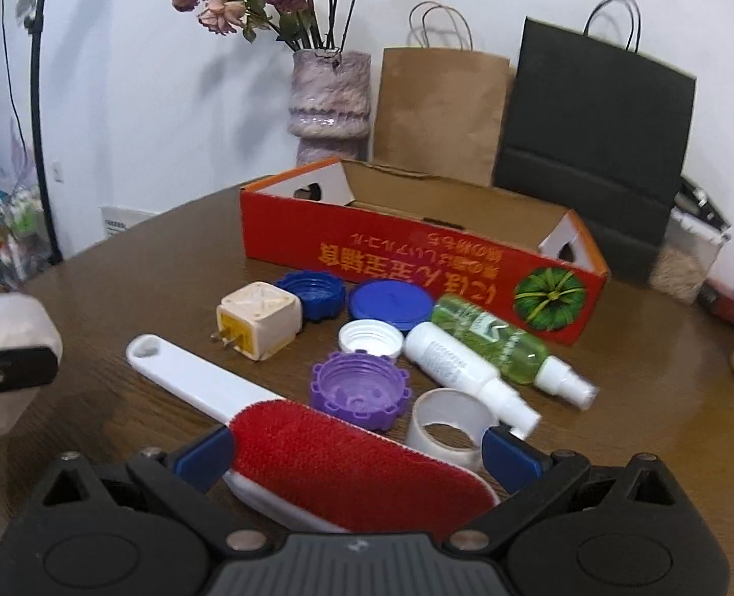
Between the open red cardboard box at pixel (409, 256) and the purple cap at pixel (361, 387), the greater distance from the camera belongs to the open red cardboard box.
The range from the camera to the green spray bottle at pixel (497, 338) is 24.3 centimetres.
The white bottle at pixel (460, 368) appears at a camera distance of 21.6 centimetres.
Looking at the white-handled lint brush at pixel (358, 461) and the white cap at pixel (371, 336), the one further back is the white cap.
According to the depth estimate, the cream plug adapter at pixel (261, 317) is 22.8 centimetres from the camera.
